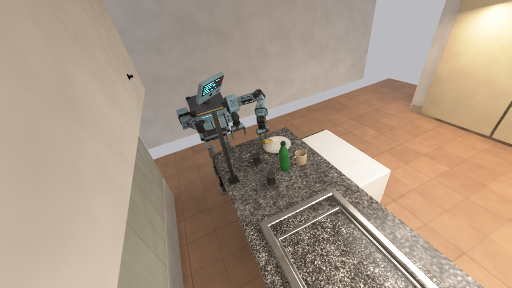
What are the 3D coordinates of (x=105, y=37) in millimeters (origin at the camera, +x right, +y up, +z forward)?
(-594, 420, 780)

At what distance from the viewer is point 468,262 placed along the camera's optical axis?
164.7cm

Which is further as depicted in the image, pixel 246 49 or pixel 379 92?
pixel 379 92

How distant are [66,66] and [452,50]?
407.7 centimetres

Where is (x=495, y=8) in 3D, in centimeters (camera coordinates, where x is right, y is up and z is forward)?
(277.1, 156.8, 228.6)

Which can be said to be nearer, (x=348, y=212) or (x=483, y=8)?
(x=348, y=212)

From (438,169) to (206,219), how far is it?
2923 millimetres

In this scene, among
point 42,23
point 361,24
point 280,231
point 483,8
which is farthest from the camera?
point 361,24

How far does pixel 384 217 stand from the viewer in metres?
1.131

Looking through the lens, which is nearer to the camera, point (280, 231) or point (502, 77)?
point (280, 231)

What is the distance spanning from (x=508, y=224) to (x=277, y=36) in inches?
153.62

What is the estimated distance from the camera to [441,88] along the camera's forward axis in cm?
302.0

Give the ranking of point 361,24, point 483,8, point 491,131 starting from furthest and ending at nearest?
point 361,24
point 491,131
point 483,8

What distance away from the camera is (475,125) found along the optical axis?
280.4cm

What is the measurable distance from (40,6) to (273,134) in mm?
1714

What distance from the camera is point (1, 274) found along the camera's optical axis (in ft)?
0.575

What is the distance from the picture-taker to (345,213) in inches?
46.23

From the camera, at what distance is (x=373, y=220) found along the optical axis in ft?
3.693

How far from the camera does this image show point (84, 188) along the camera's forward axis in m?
0.327

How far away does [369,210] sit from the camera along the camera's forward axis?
1.179m

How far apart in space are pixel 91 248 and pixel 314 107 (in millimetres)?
4339

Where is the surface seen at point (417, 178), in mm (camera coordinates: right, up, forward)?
(1960, -419, 2397)

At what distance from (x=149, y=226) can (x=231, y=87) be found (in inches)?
127.92
